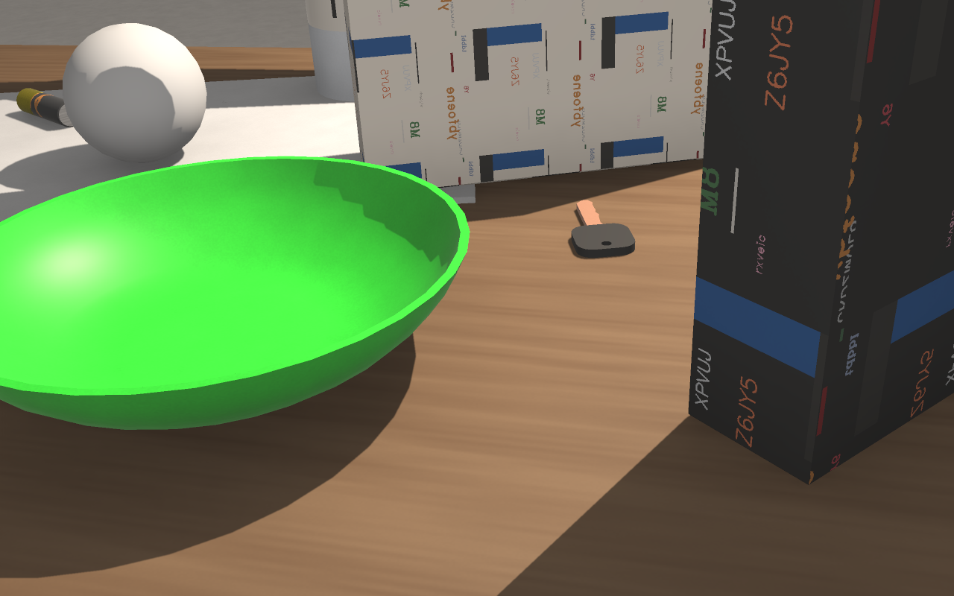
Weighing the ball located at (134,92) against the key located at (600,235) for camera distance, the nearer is the key.
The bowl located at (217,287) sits 36.6 centimetres from the camera.
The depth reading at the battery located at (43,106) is 55.7 centimetres.
